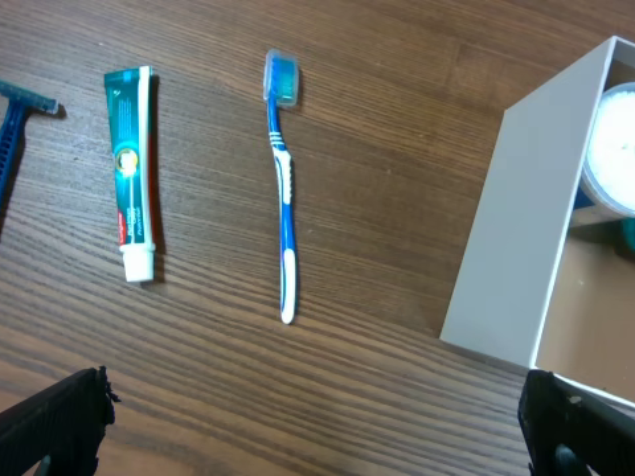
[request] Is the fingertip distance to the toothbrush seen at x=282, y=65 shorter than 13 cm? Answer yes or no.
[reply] no
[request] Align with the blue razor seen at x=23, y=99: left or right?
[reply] Should be left.
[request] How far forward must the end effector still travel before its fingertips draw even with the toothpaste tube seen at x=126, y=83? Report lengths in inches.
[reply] It's 9.1 in.
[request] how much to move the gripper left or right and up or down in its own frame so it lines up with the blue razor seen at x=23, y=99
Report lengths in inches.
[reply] The sideways and vertical offset from the gripper's axis to the blue razor seen at x=23, y=99 is 7.5 in left and 1.3 in up.
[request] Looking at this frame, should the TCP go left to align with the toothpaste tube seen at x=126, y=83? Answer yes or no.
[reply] yes
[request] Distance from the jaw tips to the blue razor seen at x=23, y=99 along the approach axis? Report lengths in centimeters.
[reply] Roughly 21.8 cm.
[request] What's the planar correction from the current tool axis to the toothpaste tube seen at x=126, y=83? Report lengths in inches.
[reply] The gripper should go 5.0 in left and 1.6 in up.
